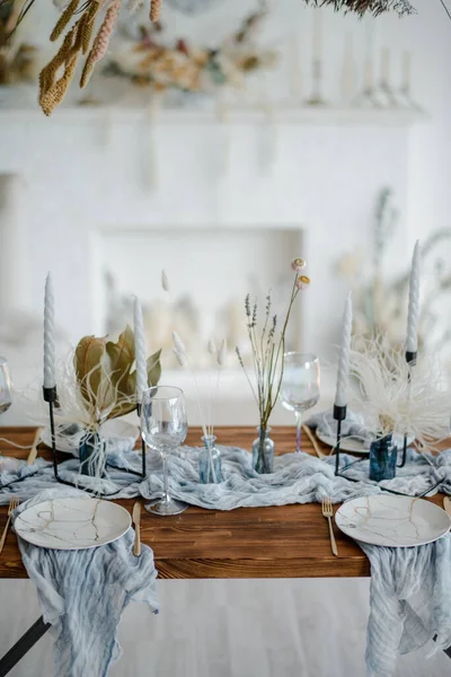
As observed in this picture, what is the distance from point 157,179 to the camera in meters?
3.69

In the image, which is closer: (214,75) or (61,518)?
(61,518)

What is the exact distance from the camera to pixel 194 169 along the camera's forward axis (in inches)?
145

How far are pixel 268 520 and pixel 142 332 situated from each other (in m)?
0.43

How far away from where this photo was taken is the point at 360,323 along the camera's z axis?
12.1 feet

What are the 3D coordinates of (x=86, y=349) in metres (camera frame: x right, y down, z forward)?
(-0.29, 0.02, 1.55)

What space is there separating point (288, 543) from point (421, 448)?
0.53 m

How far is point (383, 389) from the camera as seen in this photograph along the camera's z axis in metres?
1.54

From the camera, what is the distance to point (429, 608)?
1.27 meters

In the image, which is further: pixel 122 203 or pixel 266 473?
pixel 122 203

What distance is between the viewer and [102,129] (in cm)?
363

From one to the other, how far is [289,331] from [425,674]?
2306 mm

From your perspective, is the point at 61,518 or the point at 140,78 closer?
the point at 61,518

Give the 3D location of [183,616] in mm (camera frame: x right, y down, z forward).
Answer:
(-119, 782, 2107)

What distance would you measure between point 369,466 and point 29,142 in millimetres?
2686

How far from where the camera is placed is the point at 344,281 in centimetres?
379

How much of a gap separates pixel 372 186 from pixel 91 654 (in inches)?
116

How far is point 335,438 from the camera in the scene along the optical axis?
1.76 metres

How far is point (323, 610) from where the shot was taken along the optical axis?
84.0 inches

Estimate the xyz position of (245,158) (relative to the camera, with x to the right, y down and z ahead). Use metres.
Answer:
(0.10, -0.89, 3.69)

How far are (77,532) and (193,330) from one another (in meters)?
2.70
